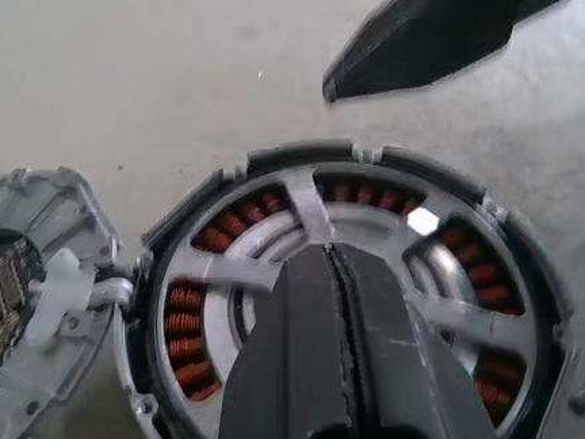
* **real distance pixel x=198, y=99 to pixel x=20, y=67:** 3.0 inches
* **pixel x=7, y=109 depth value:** 7.6 inches
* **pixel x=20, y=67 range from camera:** 8.3 inches
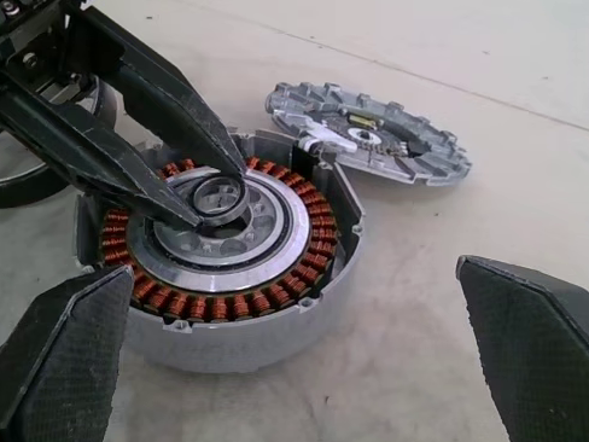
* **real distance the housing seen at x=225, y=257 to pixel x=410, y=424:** 2.8 inches
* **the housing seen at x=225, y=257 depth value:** 5.7 inches
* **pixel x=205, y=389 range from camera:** 5.5 inches
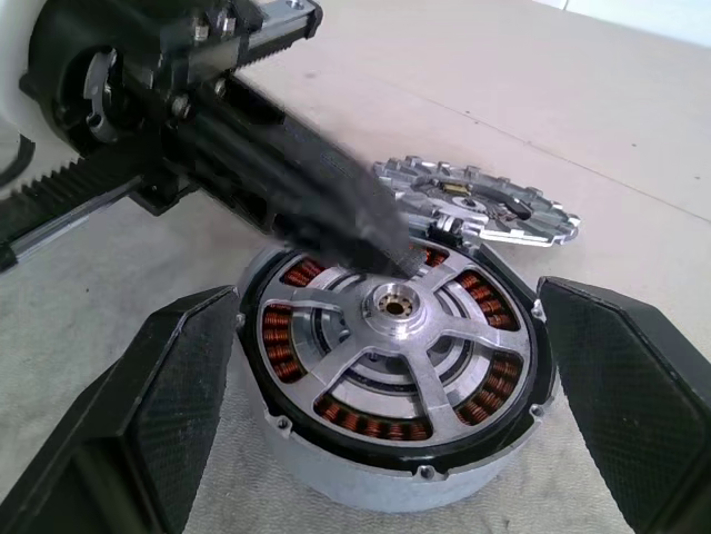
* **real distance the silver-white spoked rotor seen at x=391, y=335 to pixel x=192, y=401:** 2.5 inches
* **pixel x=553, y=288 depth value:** 3.7 inches
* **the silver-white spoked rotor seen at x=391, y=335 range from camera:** 4.9 inches
